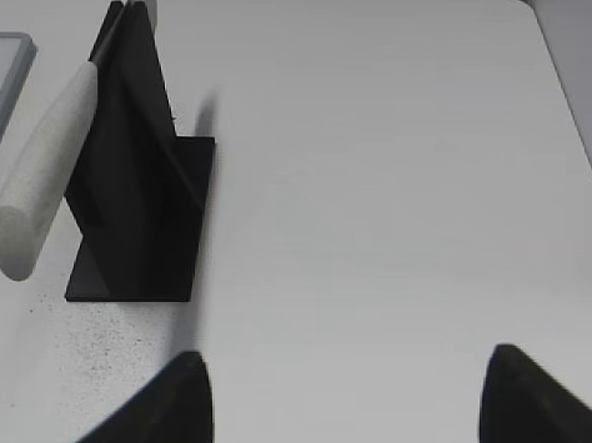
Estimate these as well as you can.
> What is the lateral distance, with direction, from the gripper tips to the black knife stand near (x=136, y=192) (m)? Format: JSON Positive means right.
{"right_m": -0.127}
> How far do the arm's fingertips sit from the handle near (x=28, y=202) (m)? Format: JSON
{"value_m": 0.193}
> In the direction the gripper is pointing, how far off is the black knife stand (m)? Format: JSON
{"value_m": 0.268}
